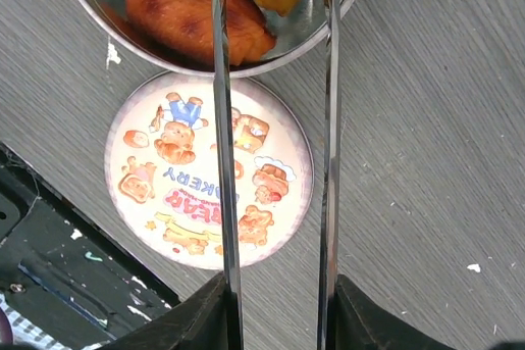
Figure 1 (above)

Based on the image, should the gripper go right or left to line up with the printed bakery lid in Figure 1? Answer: left
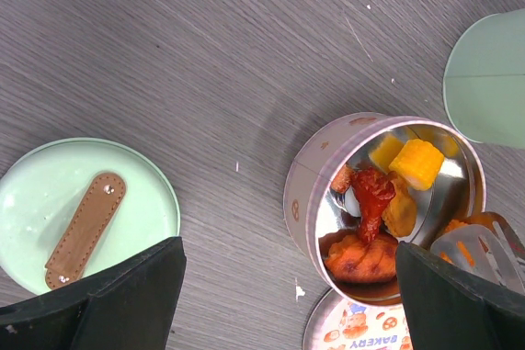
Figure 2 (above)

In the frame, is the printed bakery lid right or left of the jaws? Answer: right
